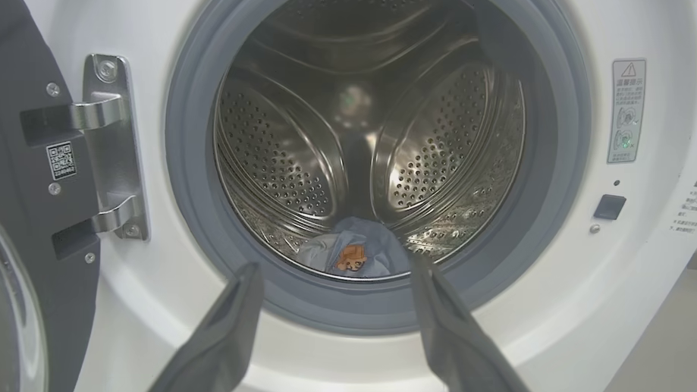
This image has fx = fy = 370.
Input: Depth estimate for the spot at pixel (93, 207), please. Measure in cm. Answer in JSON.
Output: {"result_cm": 24.9}
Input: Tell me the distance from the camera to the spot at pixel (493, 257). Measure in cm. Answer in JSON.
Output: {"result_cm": 35.2}
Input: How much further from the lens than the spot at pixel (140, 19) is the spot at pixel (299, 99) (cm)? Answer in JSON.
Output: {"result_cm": 37.4}
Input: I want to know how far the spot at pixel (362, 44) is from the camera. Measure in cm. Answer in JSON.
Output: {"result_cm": 59.6}
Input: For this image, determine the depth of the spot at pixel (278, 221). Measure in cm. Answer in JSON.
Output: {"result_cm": 66.8}
